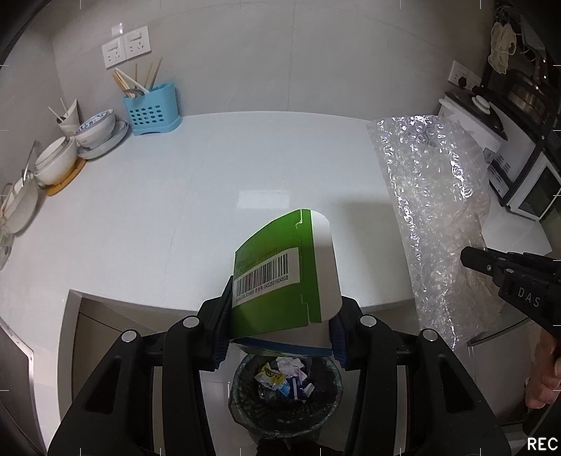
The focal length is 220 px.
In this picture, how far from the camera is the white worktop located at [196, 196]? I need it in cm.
35.1 cm.
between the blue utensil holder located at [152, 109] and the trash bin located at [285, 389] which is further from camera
The trash bin.
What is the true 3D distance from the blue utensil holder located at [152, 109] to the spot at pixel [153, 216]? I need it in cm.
34.0 cm.
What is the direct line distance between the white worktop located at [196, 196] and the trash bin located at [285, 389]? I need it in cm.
66.1 cm.
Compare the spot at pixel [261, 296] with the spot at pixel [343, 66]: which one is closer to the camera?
The spot at pixel [261, 296].
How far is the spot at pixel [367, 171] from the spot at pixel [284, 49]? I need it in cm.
37.7 cm.
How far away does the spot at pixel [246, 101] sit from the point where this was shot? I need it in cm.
53.4 cm.
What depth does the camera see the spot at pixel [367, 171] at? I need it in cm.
41.5 cm.
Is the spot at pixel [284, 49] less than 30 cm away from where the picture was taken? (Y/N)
N.
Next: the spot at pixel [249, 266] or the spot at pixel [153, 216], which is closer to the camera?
The spot at pixel [249, 266].
